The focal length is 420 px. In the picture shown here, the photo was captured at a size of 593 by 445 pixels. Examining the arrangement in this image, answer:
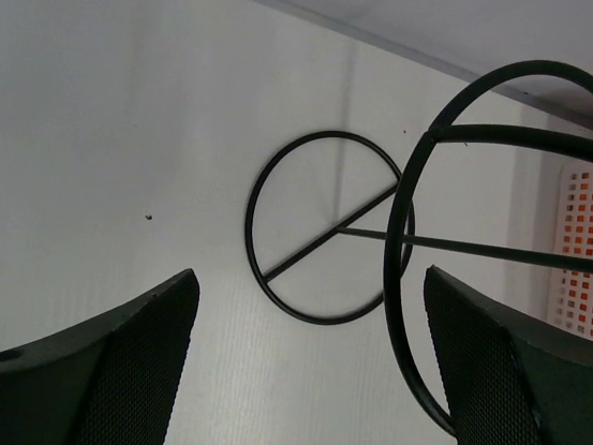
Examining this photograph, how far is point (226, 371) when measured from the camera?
0.284 meters

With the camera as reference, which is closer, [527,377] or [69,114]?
[527,377]

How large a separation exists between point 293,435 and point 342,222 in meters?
0.163

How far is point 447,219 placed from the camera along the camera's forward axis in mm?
360

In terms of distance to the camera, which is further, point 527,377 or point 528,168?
point 528,168

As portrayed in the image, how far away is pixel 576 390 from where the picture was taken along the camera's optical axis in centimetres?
6.2

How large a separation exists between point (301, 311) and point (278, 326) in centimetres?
2.0

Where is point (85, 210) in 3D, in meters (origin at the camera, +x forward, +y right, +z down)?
(0.244, -0.121, -0.007)

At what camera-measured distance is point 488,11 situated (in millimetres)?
269

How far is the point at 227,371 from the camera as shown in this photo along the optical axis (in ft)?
0.932

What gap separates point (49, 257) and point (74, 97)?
3.58 inches

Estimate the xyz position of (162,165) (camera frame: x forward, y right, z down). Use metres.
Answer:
(0.260, -0.082, -0.035)

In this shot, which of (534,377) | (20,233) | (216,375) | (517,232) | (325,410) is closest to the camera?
(534,377)

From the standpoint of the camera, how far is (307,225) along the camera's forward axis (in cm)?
30.4

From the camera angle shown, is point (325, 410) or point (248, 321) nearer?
point (248, 321)

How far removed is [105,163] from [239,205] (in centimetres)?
8.4

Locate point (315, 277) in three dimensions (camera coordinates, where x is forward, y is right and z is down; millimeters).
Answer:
(308, 14, 40)

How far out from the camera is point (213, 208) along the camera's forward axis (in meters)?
0.275

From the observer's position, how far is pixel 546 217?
41.7cm

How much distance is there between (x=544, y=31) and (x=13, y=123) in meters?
0.337

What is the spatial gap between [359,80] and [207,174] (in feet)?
0.449

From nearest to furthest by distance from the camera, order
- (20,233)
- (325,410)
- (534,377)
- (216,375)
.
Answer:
(534,377) < (20,233) < (216,375) < (325,410)

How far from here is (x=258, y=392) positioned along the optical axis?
0.294 m
